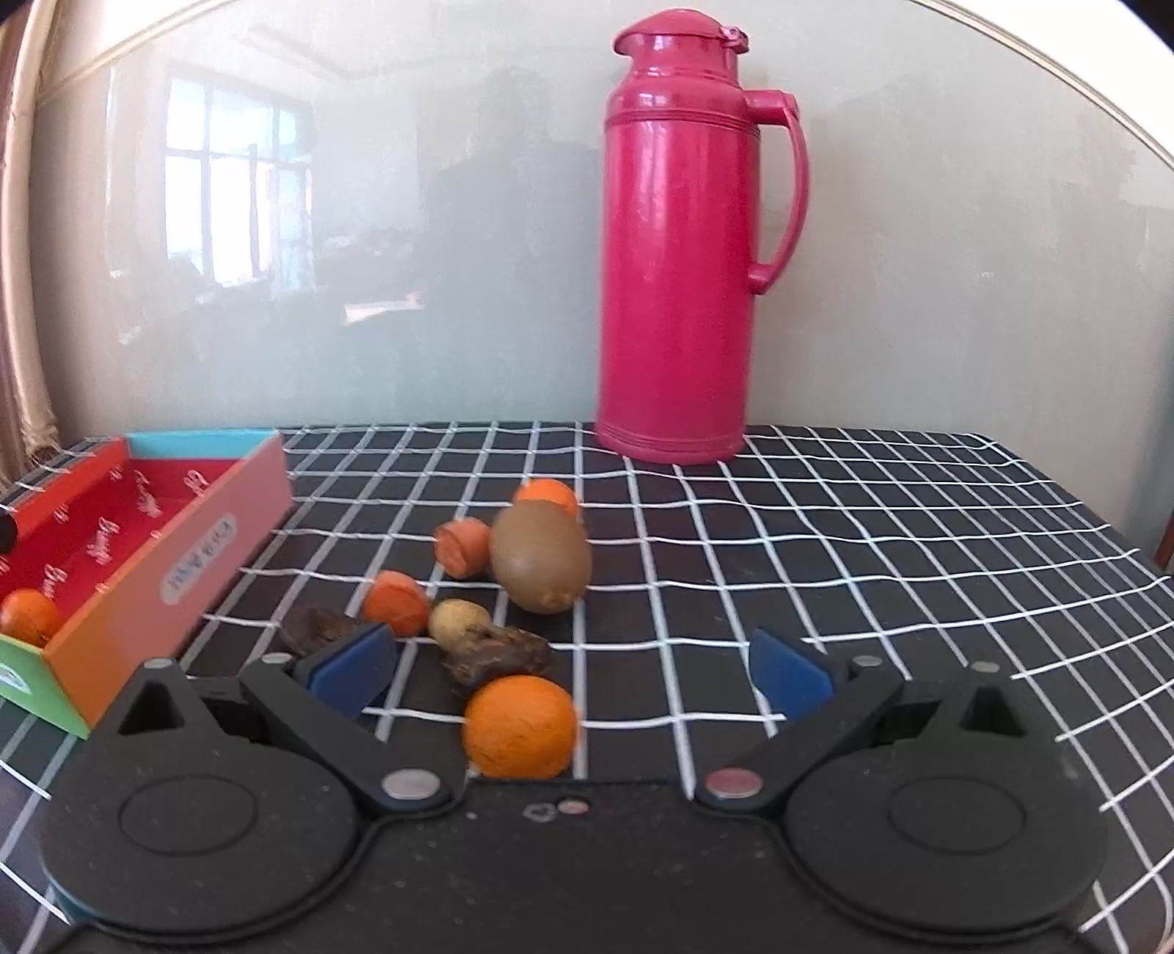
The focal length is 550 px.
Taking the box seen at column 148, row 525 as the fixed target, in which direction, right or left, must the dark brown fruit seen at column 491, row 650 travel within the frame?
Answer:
left
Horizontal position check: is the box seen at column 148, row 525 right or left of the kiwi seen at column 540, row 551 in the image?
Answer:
left
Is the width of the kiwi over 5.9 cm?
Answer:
no
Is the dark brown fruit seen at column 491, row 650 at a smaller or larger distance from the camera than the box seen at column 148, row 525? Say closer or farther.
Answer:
closer
